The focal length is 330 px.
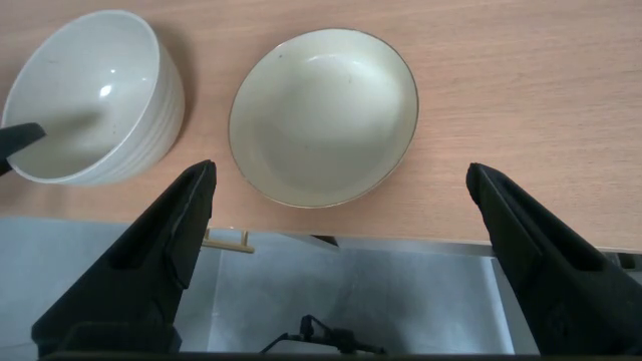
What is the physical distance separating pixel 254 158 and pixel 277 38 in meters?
0.14

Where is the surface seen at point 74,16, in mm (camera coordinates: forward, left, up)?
(458, 348, 229)

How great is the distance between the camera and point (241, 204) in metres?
0.28

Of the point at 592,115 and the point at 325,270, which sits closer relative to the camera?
the point at 592,115

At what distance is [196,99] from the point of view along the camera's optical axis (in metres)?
0.34

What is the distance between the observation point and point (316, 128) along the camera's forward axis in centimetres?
28.7

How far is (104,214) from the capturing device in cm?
31.6

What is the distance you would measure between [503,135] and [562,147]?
1.50 inches

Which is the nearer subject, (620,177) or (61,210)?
(620,177)

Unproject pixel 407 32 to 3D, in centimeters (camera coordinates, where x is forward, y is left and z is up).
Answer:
(29.9, -7.9, 13.4)

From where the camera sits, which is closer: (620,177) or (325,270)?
(620,177)

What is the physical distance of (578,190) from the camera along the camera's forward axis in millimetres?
217

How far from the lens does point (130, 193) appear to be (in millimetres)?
317

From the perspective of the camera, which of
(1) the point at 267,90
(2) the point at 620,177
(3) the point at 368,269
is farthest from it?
(3) the point at 368,269

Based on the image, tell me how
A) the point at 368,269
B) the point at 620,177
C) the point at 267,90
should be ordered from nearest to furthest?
the point at 620,177 → the point at 267,90 → the point at 368,269

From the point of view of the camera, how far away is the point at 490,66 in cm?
26.5

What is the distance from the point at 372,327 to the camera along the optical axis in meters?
0.92

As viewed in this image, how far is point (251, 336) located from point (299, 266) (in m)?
0.27

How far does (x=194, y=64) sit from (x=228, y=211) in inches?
7.19

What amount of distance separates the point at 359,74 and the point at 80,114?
27.7 centimetres

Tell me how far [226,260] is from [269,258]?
0.16 m

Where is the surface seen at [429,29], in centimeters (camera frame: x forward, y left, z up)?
(29.4, -9.7, 13.4)

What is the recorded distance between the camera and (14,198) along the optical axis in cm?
35.8
